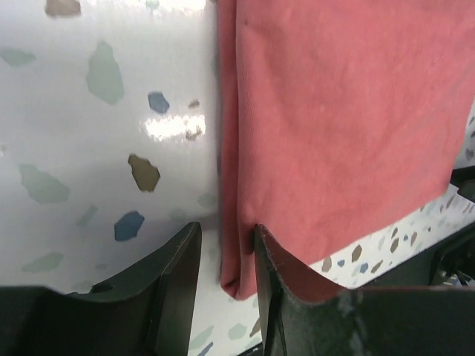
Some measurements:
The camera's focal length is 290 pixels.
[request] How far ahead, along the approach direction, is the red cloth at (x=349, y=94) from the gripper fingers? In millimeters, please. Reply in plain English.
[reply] Counting only the direction the gripper points, the red cloth at (x=349, y=94) is ahead of the jaw tips by 50 millimeters.
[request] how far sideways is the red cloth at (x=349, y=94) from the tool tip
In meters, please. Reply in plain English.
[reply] The side-to-side move that centers the gripper on the red cloth at (x=349, y=94) is 0.063 meters right.
